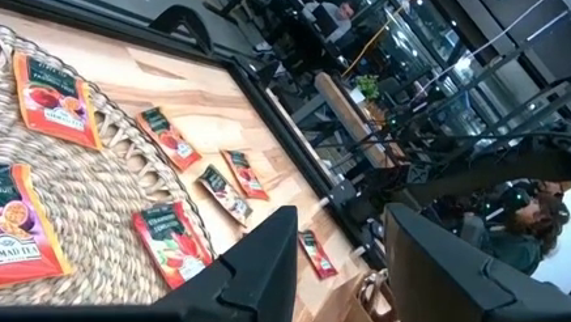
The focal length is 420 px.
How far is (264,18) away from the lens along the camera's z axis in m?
3.744

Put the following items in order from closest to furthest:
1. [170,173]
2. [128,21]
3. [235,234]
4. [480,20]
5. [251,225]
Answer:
[170,173]
[235,234]
[251,225]
[128,21]
[480,20]

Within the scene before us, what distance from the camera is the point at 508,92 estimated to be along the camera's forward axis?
3.308 meters

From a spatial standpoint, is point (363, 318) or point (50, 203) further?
point (363, 318)

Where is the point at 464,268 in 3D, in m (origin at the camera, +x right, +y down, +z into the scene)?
(0.030, 0.018, 0.069)

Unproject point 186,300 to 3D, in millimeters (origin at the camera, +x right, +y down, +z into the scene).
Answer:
(-14, 20, 62)

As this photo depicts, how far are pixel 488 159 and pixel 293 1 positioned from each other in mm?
3306

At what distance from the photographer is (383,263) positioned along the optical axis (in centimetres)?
75.2

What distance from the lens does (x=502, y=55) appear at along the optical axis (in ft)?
11.048

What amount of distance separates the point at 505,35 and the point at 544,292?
3.910 meters

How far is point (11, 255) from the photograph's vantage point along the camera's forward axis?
0.751 feet

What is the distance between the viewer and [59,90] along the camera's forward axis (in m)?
0.346

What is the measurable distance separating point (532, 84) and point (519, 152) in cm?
322.6

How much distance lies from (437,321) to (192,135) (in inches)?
18.45

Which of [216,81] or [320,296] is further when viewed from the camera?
[216,81]

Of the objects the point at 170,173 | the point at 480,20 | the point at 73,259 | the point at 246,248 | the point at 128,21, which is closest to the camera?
the point at 246,248

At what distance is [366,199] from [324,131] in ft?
5.182

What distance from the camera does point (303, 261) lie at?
54.9cm

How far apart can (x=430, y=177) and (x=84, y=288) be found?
1.822ft

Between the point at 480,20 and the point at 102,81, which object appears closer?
the point at 102,81

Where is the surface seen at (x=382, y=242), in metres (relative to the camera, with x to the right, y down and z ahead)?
(0.184, 0.155, 0.799)

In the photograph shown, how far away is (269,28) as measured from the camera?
369.5 centimetres

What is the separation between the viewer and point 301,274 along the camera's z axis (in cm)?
52.0
